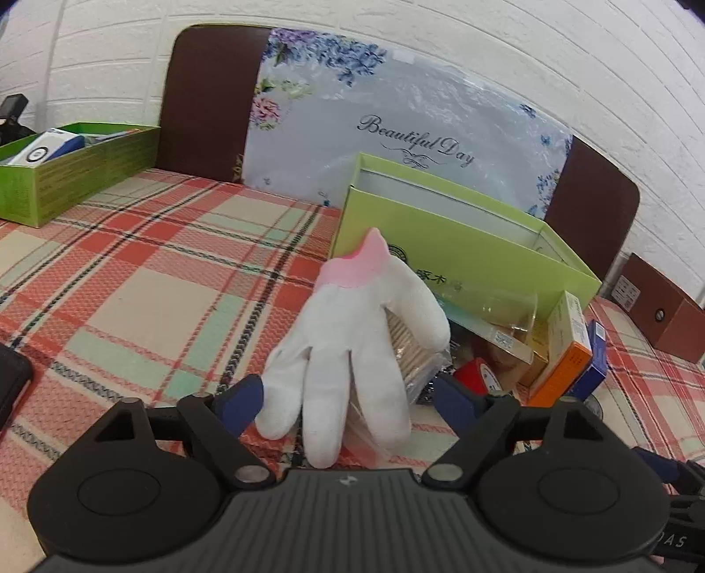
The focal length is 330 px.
<question>How far back from the lens is the point at (450, 58) in m?</question>
<answer>0.365 m.</answer>
<question>How far back from the lens is the point at (291, 444) in m?</question>
<answer>0.158 m.</answer>
<question>How far back from the lens is the point at (70, 335) in m?</question>
<answer>0.157 m.</answer>
<question>How far back from the lens is the point at (408, 27) in m?</question>
<answer>0.345 m.</answer>
<question>How far back from the lens is the point at (309, 169) in m?</question>
<answer>0.452 m.</answer>
